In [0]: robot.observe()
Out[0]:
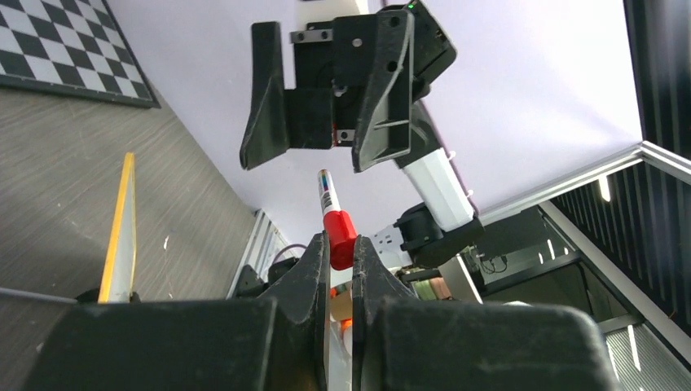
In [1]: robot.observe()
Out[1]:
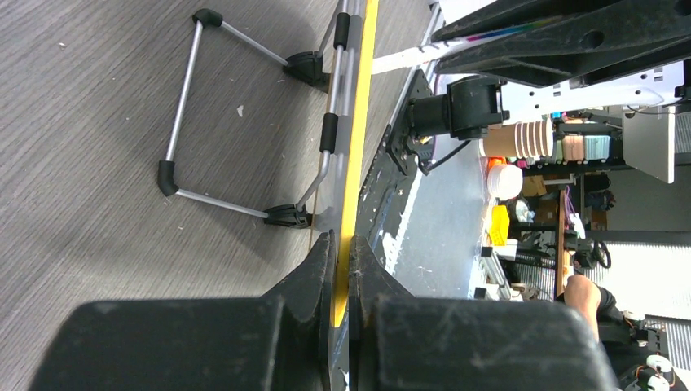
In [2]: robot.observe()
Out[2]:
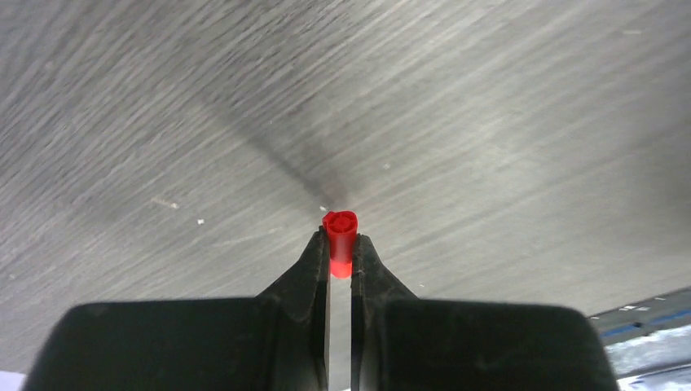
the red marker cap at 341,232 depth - 0.129 metres
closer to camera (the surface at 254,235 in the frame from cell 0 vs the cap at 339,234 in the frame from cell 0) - The cap at 339,234 in the frame from cell 0
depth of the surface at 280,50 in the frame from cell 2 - 0.106 metres
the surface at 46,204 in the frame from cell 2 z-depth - 0.141 metres
